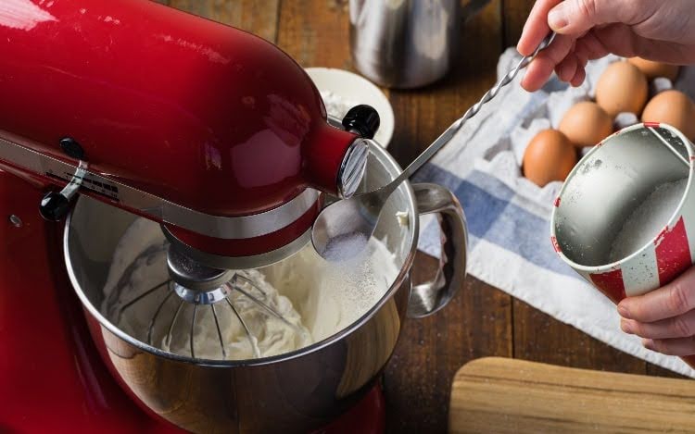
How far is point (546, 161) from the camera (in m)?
1.032
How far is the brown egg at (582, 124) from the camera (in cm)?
105.3
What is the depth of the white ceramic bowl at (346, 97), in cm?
112.5
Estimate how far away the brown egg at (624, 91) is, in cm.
107.9
